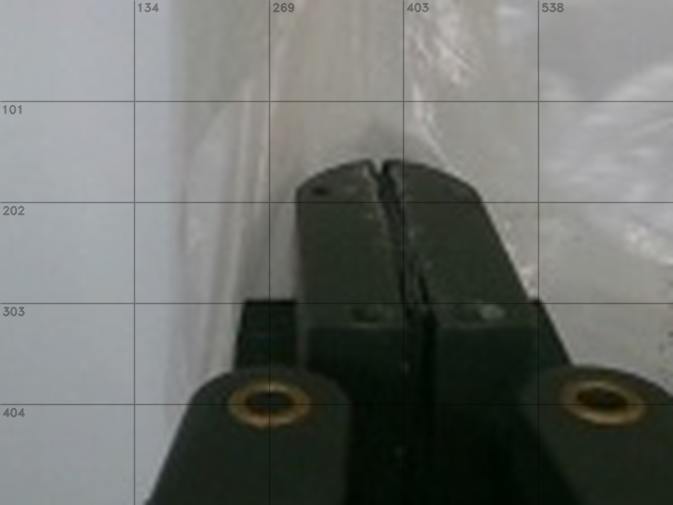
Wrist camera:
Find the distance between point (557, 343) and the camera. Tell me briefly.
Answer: About 83 mm.
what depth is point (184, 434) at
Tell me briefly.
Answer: 71 mm or so.
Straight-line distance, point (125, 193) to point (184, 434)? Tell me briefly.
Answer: My estimate is 58 mm.
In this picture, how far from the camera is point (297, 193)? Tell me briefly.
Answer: Estimated at 107 mm.
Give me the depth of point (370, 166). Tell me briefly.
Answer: Its depth is about 112 mm.
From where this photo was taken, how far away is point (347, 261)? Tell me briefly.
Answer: Point (347, 261) sits about 88 mm away.
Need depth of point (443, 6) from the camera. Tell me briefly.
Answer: I'd say 123 mm.
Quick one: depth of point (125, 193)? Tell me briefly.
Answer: Close to 123 mm.
